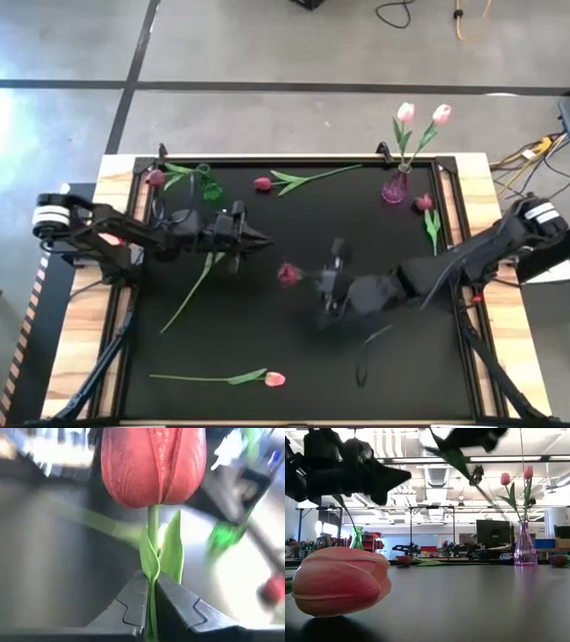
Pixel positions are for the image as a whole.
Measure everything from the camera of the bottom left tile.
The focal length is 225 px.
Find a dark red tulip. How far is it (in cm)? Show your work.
Pixel: (153, 460)
Edges: (101, 465), (204, 465)
Size in pixels = 204 − 101 = 103 px
Real size ≈ 4.8 cm
Distance from the camera = focal length × real size / size in pixels = 225 × 4.8 / 103 = 10.5 cm
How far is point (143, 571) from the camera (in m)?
0.102
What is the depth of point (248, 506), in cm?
26.5
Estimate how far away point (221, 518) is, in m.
0.191
